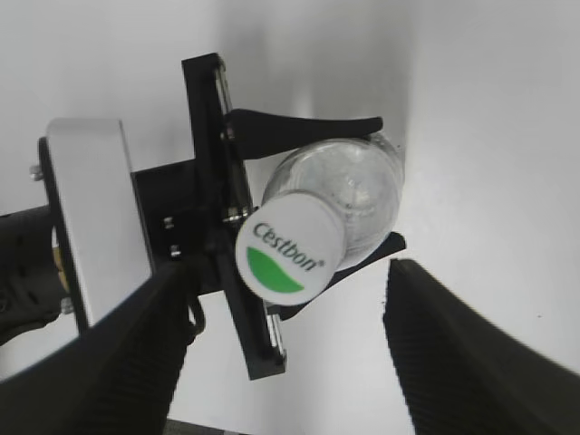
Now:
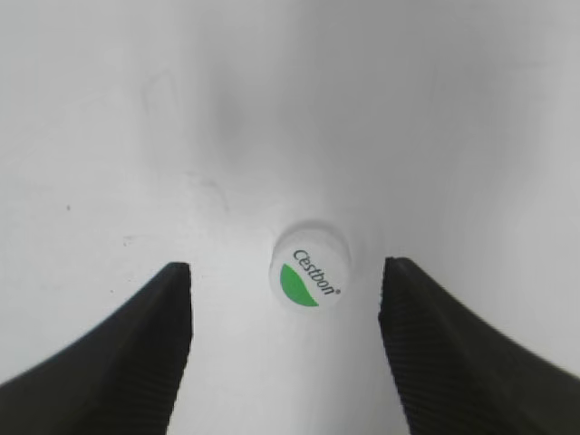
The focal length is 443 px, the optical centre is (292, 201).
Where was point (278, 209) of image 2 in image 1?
out of view
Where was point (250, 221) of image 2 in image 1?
out of view
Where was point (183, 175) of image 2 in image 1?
out of view
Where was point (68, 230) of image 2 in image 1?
out of view
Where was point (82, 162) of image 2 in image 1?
out of view
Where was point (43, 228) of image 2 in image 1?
out of view
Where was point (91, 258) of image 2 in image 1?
out of view
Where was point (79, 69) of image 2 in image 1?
out of view
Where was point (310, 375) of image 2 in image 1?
out of view
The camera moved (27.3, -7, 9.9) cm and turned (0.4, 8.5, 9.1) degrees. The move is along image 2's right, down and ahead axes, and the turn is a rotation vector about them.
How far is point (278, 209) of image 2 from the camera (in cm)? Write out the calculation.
In image 1: out of view, so can't triangulate
Estimated depth ≈ 17.7 cm
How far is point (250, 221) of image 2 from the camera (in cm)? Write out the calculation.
In image 1: out of view, so can't triangulate
Estimated depth ≈ 17.9 cm
